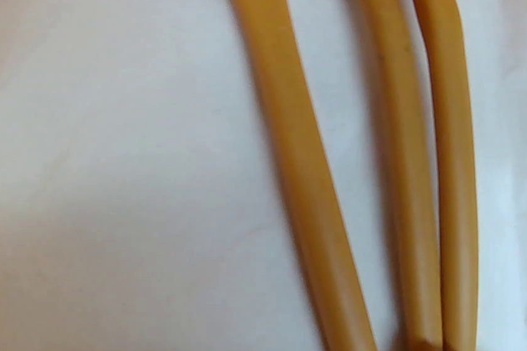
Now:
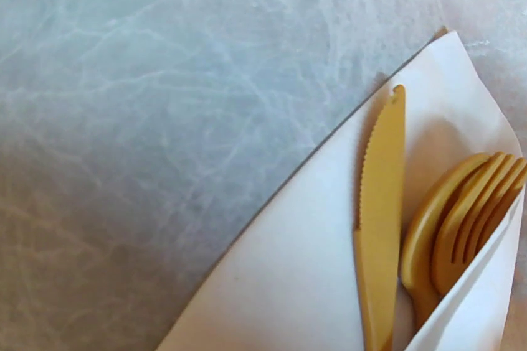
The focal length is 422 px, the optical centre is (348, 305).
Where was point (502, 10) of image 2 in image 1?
out of view
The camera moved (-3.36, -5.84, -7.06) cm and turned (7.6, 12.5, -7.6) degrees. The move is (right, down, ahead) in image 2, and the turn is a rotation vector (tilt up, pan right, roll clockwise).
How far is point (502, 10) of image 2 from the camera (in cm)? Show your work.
In image 1: out of view, so can't triangulate
Depth by eye ≈ 13.2 cm
